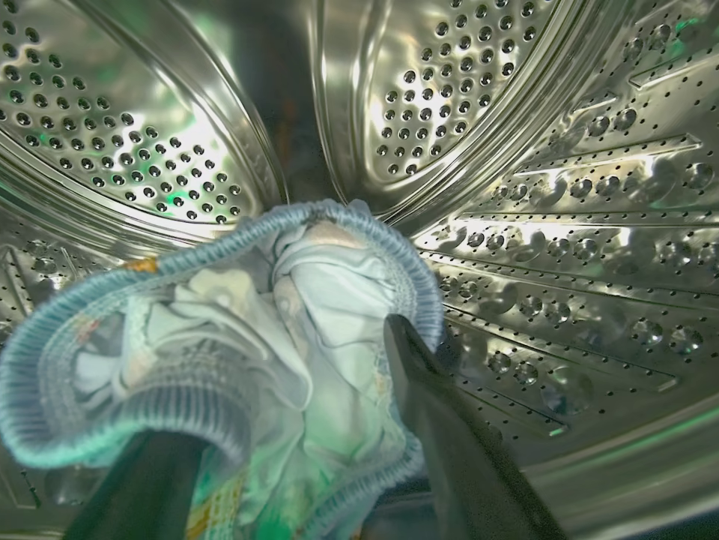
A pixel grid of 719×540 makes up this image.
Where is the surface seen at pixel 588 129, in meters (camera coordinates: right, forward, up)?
(0.156, 0.262, 0.096)

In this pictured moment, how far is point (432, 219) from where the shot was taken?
340mm

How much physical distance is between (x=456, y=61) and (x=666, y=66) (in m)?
0.124

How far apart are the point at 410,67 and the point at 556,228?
0.497ft

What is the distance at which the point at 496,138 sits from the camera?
12.02 inches

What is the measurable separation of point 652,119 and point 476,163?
0.382 ft

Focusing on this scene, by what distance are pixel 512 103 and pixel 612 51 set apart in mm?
67

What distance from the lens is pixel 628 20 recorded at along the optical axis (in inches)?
9.39

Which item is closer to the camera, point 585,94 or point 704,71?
point 704,71

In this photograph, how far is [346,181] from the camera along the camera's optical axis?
300 millimetres

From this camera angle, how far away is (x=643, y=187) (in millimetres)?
222

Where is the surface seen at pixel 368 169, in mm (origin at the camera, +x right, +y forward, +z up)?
(7, 304, 83)

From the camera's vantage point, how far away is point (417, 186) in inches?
12.75

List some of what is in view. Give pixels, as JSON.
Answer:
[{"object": "pale blue garment", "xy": [264, 315]}]

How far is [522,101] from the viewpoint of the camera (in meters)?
0.290

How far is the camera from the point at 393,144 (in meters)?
0.297
